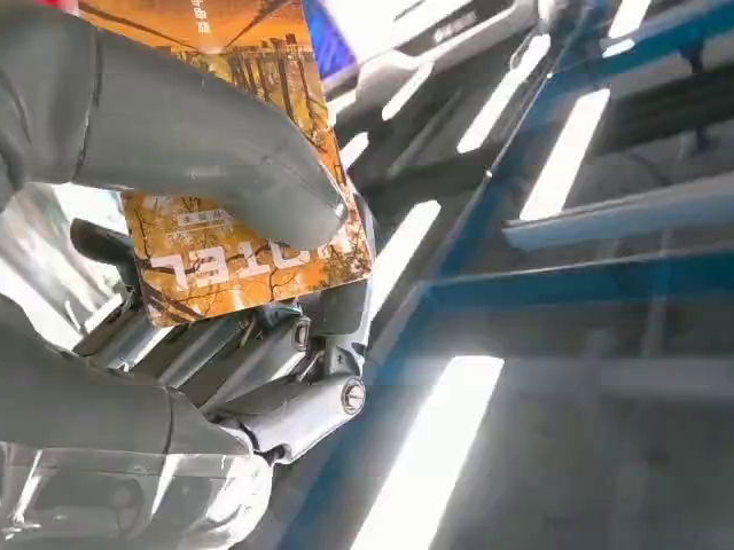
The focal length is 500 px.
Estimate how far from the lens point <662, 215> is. 2.19 m
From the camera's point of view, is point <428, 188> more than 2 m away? yes
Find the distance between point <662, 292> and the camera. 2.01 m
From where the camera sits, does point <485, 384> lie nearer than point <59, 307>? yes
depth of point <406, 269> 3.12 m
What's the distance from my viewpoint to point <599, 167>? 3.04 m
